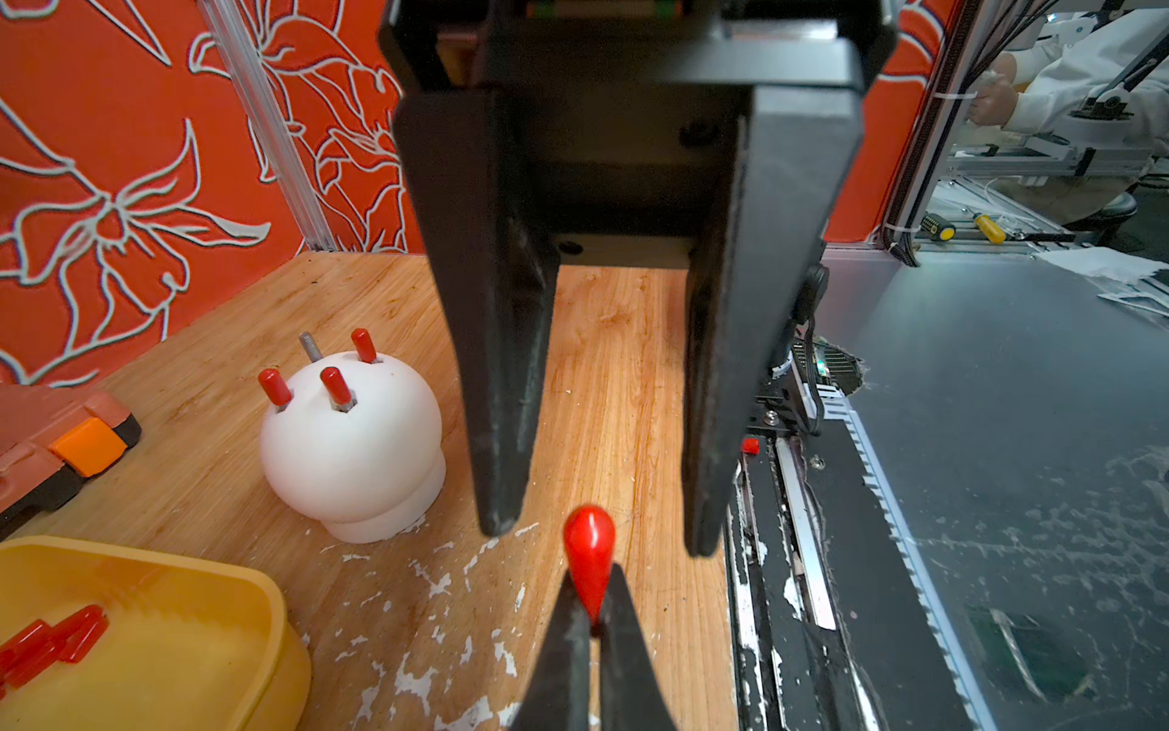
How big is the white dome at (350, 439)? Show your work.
Physical span ≈ 13.6 cm
Edge pixels: (344, 352), (359, 543)
Span in the image = √((359 - 344)² + (543 - 352)²) = 192 px
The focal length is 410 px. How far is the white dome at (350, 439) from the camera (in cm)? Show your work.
Depth = focal length · physical span / span in the image = 410 · 13.6 / 192 = 29.0 cm
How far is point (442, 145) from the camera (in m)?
0.079
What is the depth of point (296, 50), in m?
0.653
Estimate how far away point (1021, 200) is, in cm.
84.7
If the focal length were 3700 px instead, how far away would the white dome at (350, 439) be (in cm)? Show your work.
Depth = focal length · physical span / span in the image = 3700 · 13.6 / 192 = 262.1 cm
